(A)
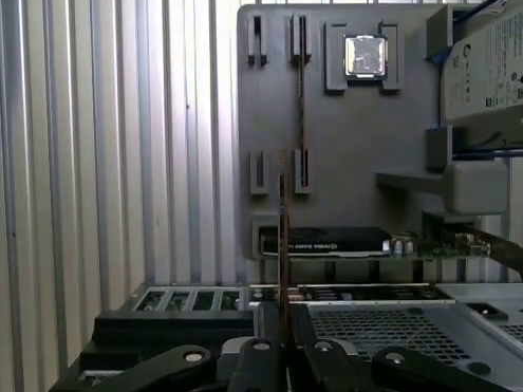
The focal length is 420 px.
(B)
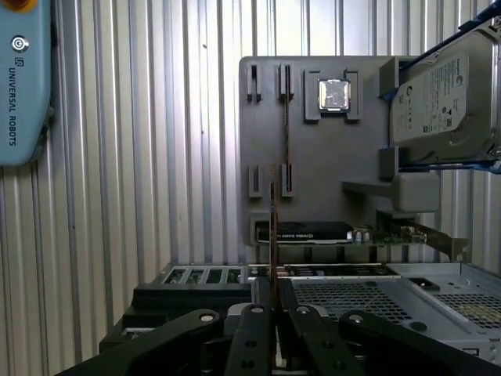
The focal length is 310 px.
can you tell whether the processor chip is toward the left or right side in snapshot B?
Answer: Right
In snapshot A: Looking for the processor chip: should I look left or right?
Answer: Right
